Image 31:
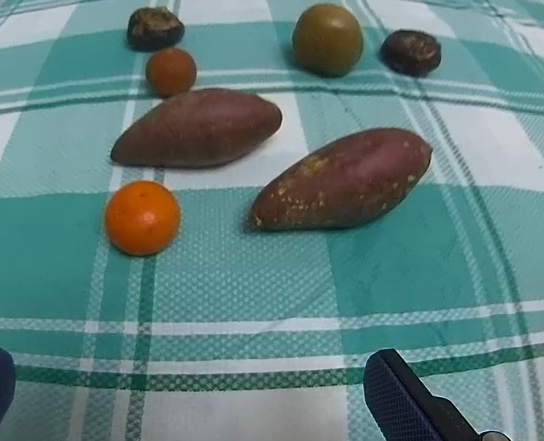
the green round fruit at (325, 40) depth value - 25 cm
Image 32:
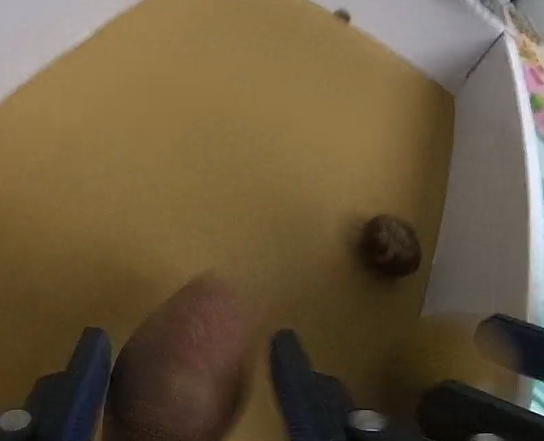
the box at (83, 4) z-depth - 23 cm
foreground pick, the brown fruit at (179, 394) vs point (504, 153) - the brown fruit at (179, 394)
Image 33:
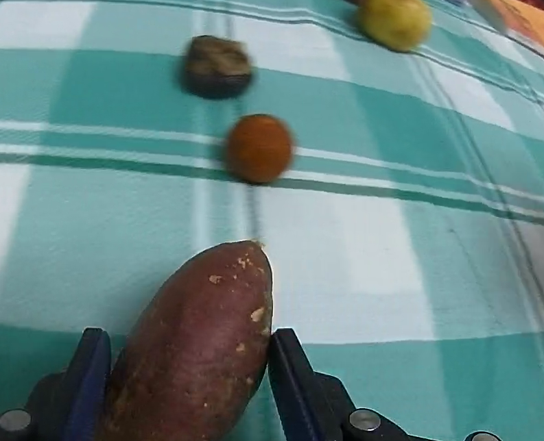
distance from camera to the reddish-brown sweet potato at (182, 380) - 9 cm
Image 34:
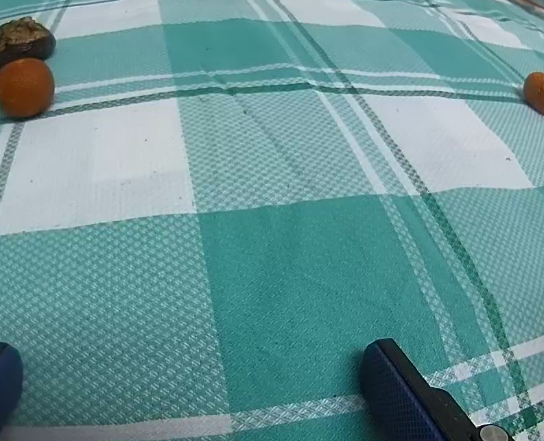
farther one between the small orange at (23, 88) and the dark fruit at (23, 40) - the dark fruit
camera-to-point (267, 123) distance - 19 cm
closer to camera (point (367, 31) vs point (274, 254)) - point (274, 254)
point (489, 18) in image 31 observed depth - 38 cm
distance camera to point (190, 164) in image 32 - 24 cm
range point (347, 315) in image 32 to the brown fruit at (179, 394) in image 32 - 16 cm
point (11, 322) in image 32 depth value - 16 cm
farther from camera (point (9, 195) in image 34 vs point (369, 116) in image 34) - point (369, 116) in image 34
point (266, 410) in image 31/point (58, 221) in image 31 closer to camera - point (266, 410) in image 31
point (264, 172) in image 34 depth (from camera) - 16 cm
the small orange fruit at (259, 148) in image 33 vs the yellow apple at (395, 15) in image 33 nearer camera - the small orange fruit
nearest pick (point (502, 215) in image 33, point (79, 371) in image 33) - point (79, 371) in image 33
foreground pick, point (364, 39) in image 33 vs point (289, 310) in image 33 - point (289, 310) in image 33
